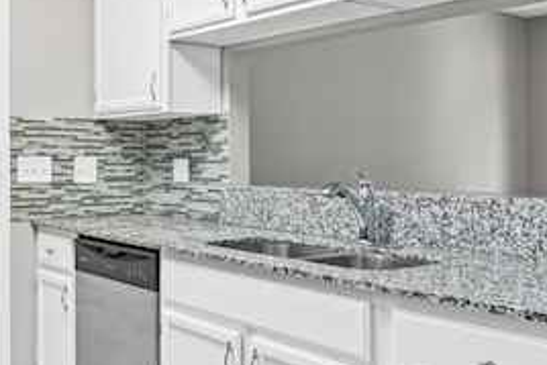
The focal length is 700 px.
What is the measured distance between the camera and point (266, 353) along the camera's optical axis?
80.1 inches

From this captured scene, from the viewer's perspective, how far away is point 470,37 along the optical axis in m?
2.83

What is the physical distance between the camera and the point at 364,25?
2541 mm

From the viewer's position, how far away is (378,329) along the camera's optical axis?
1.76 meters

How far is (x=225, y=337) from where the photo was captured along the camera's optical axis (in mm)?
2159

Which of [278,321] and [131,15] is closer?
[278,321]

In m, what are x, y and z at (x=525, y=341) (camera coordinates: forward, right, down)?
(1.49, 0.48, 0.31)

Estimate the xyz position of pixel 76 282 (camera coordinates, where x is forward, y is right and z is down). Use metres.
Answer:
(2.85, -0.82, 0.42)

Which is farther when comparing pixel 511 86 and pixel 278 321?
pixel 511 86

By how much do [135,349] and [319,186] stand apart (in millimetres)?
1072

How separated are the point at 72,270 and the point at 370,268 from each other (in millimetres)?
1261

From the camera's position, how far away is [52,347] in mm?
3022

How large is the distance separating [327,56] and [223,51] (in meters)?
0.45

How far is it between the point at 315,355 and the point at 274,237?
2.55 ft

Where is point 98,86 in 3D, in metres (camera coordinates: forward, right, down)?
(3.26, -0.83, -0.46)

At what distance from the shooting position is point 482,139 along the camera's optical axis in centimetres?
292

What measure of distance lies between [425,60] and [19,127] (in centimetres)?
178

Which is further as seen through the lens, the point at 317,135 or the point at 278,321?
the point at 317,135

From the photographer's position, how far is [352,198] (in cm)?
244

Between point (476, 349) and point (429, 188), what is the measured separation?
147 cm

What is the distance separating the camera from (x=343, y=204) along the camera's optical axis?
2628 mm
